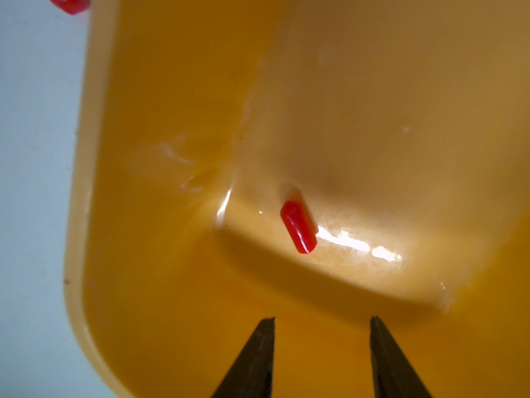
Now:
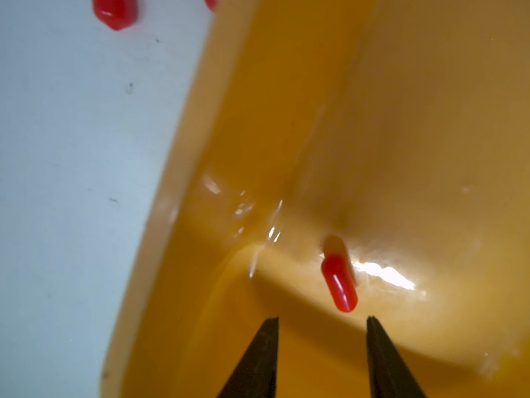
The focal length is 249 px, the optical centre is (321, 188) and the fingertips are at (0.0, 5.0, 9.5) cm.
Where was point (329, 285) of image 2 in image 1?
[289, 230]
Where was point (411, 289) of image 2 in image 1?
[368, 233]
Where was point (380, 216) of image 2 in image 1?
[332, 163]
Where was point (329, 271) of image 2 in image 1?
[288, 217]
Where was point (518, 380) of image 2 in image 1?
[471, 308]
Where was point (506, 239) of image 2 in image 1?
[450, 177]
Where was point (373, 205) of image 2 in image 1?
[324, 153]
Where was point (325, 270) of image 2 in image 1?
[284, 217]
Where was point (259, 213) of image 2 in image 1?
[218, 169]
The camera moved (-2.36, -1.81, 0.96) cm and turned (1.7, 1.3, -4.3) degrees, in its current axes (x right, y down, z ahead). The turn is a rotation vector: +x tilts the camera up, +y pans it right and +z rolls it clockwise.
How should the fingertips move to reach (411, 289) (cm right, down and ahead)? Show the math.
Same point in image 1: (368, 233)
Lens distortion: small
Without the rotation = (368, 233) rotated by (-1.7, -1.3, 4.3) degrees = (359, 244)
Disparity in x = 359 - 411 = -52 px
Pixels from centre = 359 - 321 = 38 px
Depth = (focal length × move right - pixels from centre × move ahead) / disparity = (249 × (-2.36) - 38 × 0.96) / (-52) = (-587.64 - 36.48) / (-52) = -624.12 / (-52) = 12.0 cm
Right of the camera ≈ 4.4 cm
Down from the camera ≈ 4.6 cm
Offset = (right, down, depth) - fingertips = (4.4, 4.6, 12.0) - (0.0, 5.0, 9.5) = (4.4, -0.4, 2.5) cm
Would closing now pinch that exact spot? no
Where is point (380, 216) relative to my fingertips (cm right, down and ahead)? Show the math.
Same point in image 1: (332, 163)
Lens distortion: small
Without the rotation = (332, 163) rotated by (-1.7, -1.3, 4.3) degrees = (328, 171)
Disparity in x = 328 - 380 = -52 px
Pixels from centre = 328 - 321 = 7 px
Depth = (focal length × move right - pixels from centre × move ahead) / disparity = (249 × (-2.36) - 7 × 0.96) / (-52) = (-587.64 - 6.72) / (-52) = -594.36 / (-52) = 11.4 cm
Right of the camera = (x - centre x) × depth / focal length = (380 - 321) × 11.4 / 249 = 2.7 cm
Down from the camera = (y - centre y) × depth / focal length = (216 - 188) × 11.4 / 249 = 1.3 cm
Offset = (right, down, depth) - fingertips = (2.7, 1.3, 11.4) - (0.0, 5.0, 9.5) = (2.7, -3.7, 1.9) cm
Would closing now pinch that exact spot? no
